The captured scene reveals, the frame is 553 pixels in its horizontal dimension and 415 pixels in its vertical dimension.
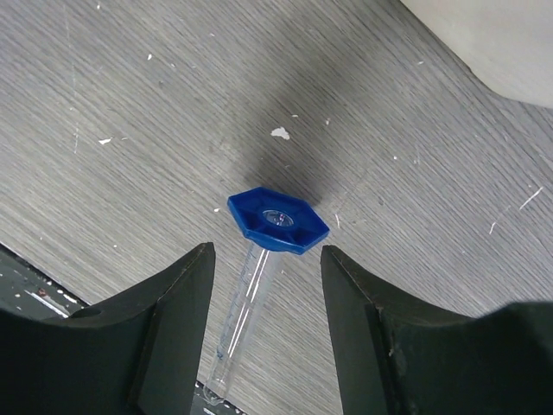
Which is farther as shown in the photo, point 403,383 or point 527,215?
point 527,215

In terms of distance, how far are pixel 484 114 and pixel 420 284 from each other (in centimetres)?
11.2

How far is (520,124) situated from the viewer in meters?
0.185

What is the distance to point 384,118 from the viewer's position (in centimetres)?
18.9

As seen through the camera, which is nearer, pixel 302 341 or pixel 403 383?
pixel 403 383

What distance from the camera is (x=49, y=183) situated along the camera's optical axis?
21.8cm

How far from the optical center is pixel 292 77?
0.184 meters

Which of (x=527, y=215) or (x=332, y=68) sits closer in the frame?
(x=332, y=68)

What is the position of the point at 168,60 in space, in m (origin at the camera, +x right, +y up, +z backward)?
(-0.057, 0.083, -0.185)

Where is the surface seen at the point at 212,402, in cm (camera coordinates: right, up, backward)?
(-5.0, -16.1, -28.3)

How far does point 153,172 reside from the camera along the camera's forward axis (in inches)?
8.28

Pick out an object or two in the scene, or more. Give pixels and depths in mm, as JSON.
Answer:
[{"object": "blue-capped test tube", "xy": [279, 220], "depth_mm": 185}]

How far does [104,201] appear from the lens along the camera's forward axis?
0.220 metres

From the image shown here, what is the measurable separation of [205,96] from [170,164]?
4.7 cm

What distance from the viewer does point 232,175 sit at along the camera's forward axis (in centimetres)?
20.8

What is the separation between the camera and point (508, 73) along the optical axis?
0.176 metres

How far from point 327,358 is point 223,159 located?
0.552ft

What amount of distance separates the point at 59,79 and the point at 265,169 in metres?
0.129
